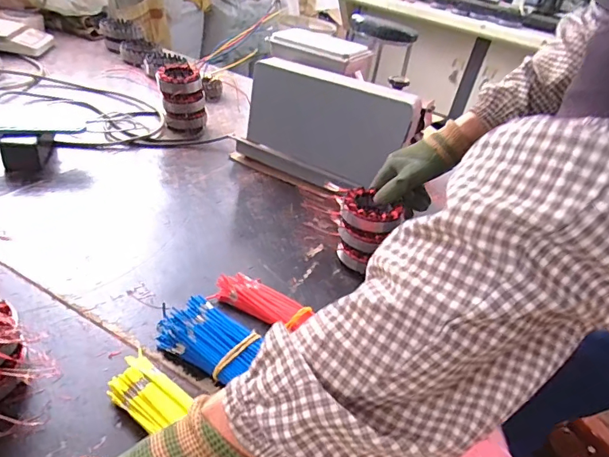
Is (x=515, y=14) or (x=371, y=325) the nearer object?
(x=371, y=325)

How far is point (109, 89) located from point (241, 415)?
102.3cm

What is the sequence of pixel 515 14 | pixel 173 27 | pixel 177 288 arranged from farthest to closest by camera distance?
pixel 515 14, pixel 173 27, pixel 177 288

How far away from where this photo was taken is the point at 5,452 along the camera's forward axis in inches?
14.82

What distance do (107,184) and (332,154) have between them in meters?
0.382

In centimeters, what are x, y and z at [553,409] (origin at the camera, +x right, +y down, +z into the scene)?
(34.7, 25.3, 62.6)

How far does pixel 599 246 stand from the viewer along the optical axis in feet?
0.656

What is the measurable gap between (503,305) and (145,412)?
0.327 m

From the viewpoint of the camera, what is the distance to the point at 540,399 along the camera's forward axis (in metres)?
0.638

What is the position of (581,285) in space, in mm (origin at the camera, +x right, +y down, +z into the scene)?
(134, 28, 217)

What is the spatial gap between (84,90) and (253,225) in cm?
63.1

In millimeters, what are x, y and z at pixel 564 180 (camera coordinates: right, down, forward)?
(119, -22, 205)

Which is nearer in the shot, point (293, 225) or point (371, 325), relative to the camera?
point (371, 325)

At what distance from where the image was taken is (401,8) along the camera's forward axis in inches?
92.40

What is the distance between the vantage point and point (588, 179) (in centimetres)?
20.0

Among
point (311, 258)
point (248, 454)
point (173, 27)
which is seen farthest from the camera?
point (173, 27)

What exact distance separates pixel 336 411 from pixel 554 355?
13.7cm

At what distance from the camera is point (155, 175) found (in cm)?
78.9

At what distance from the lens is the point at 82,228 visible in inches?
24.49

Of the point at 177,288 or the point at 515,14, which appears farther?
the point at 515,14

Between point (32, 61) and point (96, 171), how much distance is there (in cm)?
55.4

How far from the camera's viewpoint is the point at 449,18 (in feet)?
7.513

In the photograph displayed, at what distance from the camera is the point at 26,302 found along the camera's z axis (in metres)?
0.500
